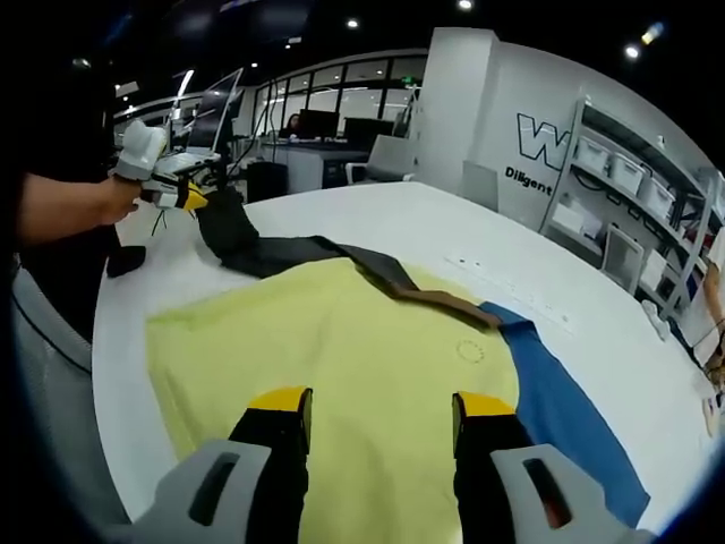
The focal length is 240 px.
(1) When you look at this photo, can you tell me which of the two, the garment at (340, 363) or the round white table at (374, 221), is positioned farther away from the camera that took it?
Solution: The more distant is the round white table.
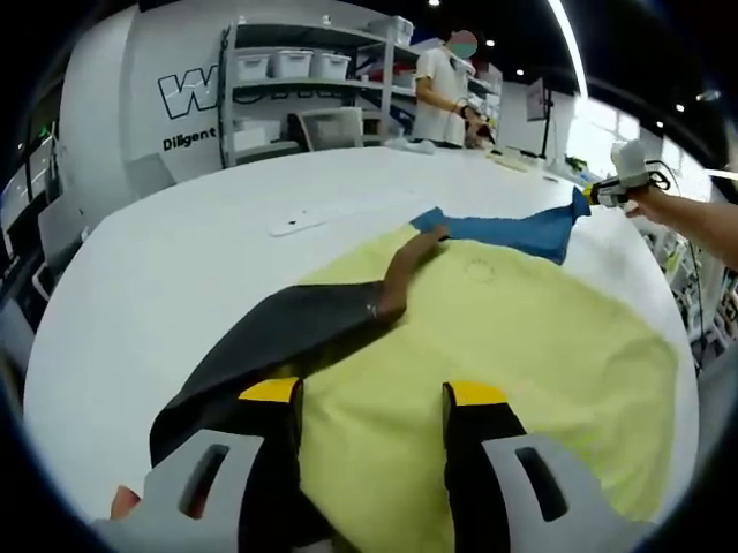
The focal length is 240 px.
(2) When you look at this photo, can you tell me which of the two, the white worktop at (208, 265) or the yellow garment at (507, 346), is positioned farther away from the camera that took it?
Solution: The more distant is the white worktop.
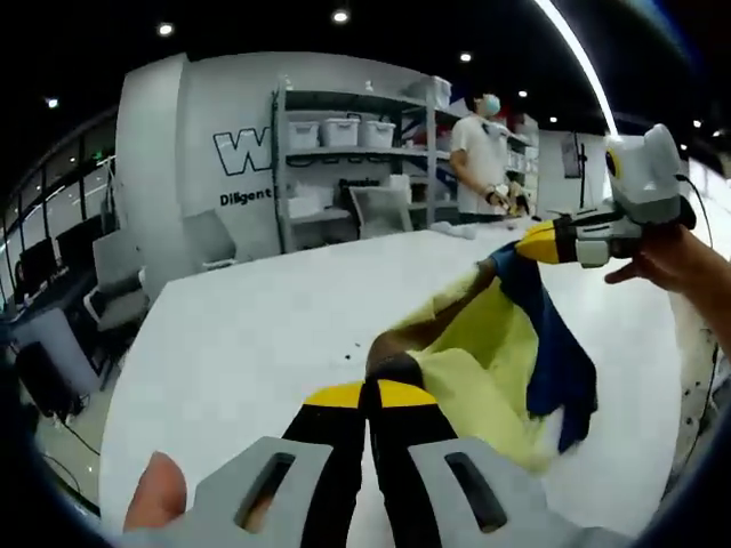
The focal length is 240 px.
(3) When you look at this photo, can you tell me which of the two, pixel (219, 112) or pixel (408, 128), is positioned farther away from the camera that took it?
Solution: The more distant is pixel (408, 128).
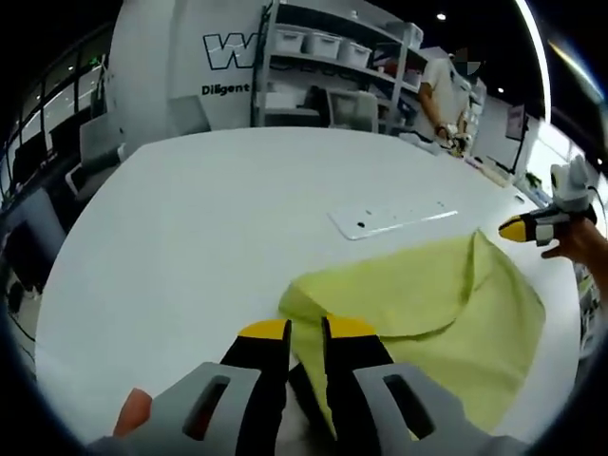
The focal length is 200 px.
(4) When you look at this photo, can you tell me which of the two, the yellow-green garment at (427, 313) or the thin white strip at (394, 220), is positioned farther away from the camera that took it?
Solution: The more distant is the thin white strip.
